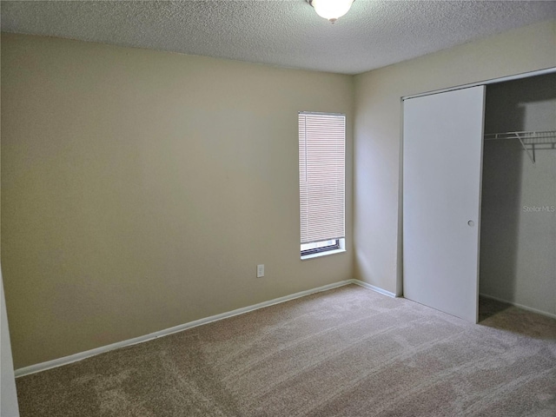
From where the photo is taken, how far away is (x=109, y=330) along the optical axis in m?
2.95

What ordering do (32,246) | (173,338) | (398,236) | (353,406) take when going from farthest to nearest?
1. (398,236)
2. (173,338)
3. (32,246)
4. (353,406)

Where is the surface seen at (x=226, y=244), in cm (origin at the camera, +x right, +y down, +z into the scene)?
(-50, 35, 346)

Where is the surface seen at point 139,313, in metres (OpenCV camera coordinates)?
(-1.19, 0.90, 3.08)

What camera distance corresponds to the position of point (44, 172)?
8.55 feet

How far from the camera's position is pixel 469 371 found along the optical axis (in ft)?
8.32

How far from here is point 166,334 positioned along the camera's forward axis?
3.20m

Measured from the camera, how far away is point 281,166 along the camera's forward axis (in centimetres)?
372

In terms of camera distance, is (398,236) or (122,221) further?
(398,236)

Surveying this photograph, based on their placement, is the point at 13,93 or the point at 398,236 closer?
the point at 13,93

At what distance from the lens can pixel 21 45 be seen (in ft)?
8.13

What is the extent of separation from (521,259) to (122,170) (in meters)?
3.84

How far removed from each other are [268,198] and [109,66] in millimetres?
1810

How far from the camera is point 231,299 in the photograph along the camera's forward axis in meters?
3.55

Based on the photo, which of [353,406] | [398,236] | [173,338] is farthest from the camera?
[398,236]

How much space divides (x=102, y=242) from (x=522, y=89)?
13.4 ft

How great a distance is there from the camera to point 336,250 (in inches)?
170

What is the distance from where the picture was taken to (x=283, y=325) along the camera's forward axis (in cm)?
332

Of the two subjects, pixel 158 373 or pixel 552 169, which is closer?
pixel 158 373

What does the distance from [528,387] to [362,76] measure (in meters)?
3.23

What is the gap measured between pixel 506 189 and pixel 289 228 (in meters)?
2.25

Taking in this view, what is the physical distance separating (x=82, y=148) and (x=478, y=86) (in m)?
3.26

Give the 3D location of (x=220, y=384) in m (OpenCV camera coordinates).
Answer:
(-0.40, 1.21, 2.47)
